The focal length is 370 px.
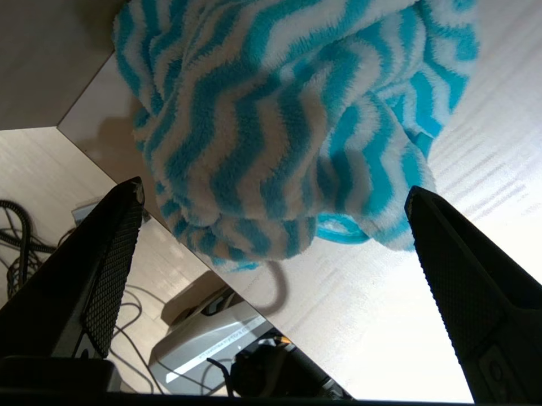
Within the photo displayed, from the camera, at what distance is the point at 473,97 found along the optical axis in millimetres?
248

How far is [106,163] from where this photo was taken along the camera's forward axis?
0.256 metres

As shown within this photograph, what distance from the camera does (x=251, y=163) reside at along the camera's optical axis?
0.137 metres

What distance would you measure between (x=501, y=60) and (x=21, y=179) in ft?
3.830

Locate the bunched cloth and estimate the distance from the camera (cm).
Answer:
(286, 112), 13.3 cm

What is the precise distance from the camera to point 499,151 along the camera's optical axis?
25.7 cm

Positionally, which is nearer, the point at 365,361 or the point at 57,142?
the point at 365,361

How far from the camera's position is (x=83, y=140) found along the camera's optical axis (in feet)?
0.826

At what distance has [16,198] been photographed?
3.384 feet

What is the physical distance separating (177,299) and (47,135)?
0.611 m

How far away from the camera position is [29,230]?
105.7 centimetres

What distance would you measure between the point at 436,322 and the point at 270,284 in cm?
13.1

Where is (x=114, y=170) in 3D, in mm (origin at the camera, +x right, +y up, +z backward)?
(-113, 24, -257)

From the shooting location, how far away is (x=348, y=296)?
28.1 cm

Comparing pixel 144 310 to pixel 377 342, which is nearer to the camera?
pixel 377 342

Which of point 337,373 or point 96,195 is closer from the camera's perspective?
point 337,373

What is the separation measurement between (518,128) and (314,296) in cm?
17.7

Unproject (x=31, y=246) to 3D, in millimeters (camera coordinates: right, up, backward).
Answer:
(-737, -135, -1071)
